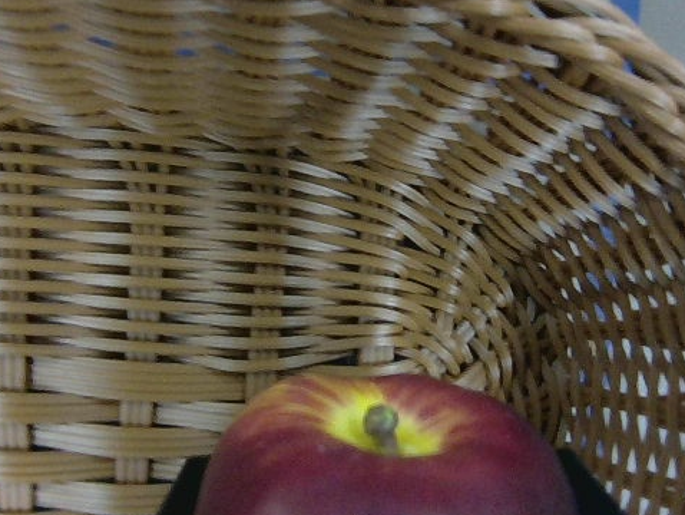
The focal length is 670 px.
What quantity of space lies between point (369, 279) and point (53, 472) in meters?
0.103

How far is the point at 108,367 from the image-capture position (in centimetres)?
18.3

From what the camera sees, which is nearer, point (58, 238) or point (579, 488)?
point (579, 488)

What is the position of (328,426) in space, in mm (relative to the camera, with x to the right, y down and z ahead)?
(-3, 37, 147)

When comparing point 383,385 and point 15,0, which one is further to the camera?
point 383,385

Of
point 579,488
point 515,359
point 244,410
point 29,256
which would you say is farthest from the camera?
point 515,359

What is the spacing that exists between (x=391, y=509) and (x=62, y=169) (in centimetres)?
12.1

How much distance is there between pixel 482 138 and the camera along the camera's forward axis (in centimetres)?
17.4

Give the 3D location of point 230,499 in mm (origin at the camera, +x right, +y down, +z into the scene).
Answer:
(-22, 46, 129)

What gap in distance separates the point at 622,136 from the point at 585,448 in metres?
0.097

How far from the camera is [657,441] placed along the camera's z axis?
0.182 metres

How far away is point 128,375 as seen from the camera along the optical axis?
0.184 metres

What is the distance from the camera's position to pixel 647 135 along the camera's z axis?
149 millimetres

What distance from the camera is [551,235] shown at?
0.622 ft

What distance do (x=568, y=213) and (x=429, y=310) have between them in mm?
49

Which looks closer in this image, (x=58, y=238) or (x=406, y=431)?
(x=406, y=431)

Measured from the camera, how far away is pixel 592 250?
18.4 centimetres

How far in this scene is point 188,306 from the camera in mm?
185

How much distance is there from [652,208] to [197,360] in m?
0.125

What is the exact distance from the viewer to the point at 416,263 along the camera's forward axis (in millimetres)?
198

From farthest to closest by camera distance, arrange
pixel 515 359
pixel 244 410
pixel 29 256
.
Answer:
pixel 515 359
pixel 29 256
pixel 244 410

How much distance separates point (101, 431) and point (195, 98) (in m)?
0.095

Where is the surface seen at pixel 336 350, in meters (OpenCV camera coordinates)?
(-0.002, 0.027, 0.193)
